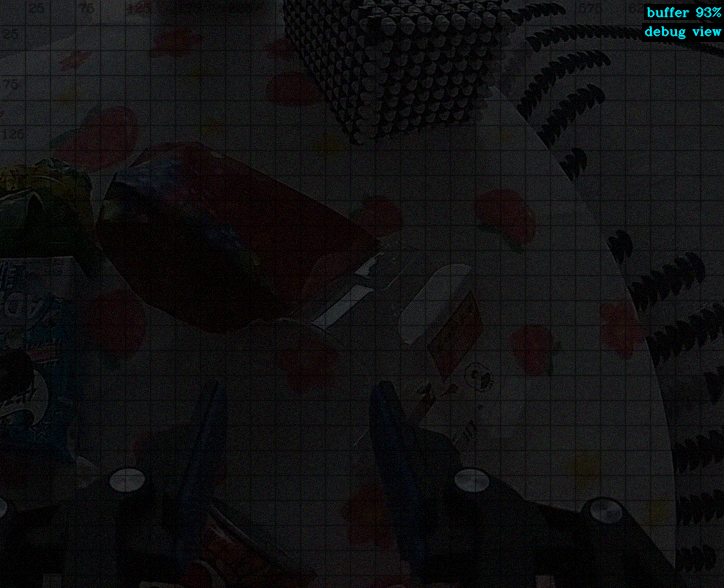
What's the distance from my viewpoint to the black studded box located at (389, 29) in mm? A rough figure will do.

237 millimetres

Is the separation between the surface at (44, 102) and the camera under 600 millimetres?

Yes

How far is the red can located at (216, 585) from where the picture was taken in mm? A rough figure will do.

147 millimetres

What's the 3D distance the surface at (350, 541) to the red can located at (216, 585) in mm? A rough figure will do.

88 millimetres

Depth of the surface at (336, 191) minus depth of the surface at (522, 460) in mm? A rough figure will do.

64 millimetres

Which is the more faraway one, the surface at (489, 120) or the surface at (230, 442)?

The surface at (489, 120)

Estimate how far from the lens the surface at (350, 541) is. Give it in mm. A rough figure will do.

218 millimetres

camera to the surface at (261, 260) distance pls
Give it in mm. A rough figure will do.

221 millimetres

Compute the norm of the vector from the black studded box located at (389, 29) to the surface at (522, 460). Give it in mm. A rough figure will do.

259 millimetres

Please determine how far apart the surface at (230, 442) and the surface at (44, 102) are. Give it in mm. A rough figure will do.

350 millimetres

